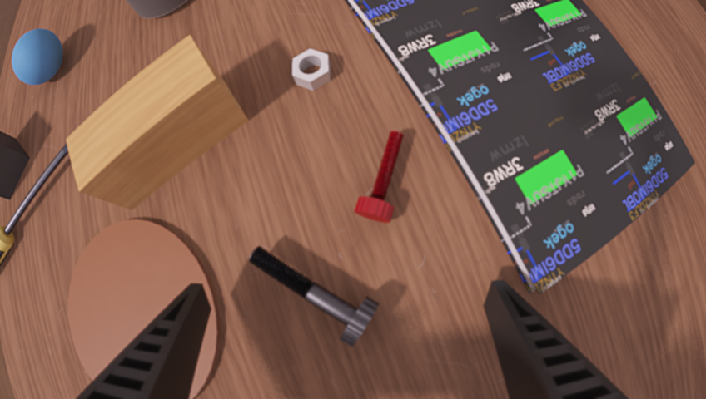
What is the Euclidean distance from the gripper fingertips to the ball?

My estimate: 238mm.

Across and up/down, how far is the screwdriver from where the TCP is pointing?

Just 211mm left and 3mm up.

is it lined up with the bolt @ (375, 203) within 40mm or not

yes

